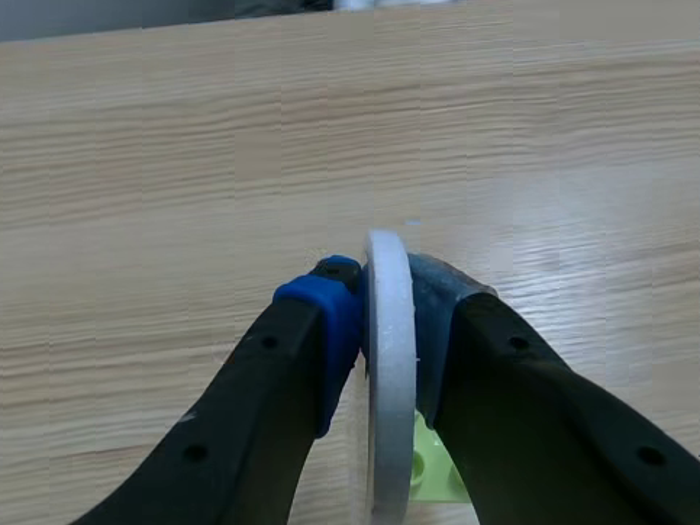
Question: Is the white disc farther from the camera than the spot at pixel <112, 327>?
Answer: No.

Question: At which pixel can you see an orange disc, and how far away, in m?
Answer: I don't see any orange disc in this image.

